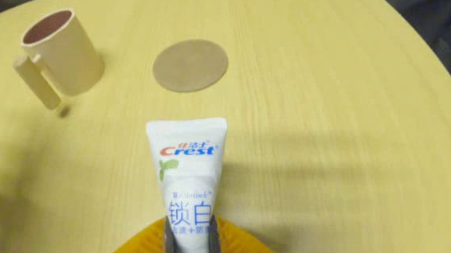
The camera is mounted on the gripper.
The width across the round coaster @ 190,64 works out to 9.2 cm.
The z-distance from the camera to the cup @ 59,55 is 26.0 cm.
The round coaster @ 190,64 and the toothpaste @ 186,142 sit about 17.9 cm from each other.
